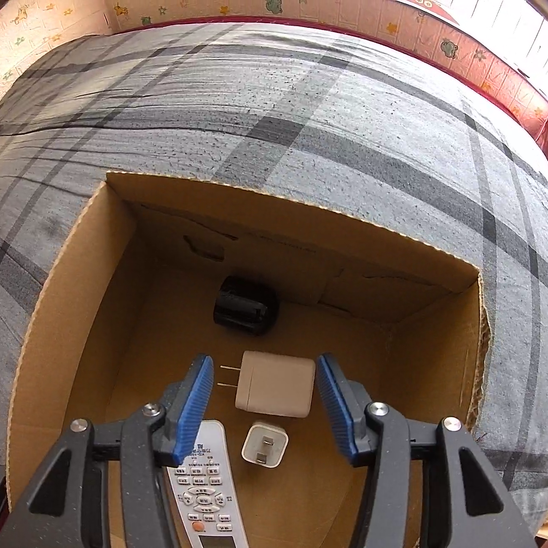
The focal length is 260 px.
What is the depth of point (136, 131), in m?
0.29
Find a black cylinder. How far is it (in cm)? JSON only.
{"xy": [245, 309], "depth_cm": 17.4}
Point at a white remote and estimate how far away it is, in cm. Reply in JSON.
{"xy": [203, 484], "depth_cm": 14.1}
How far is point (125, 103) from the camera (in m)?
0.32
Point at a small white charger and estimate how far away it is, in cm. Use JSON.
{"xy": [264, 445], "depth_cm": 14.7}
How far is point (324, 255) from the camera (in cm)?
13.4
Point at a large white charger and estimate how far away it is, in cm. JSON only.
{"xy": [275, 383], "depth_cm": 16.2}
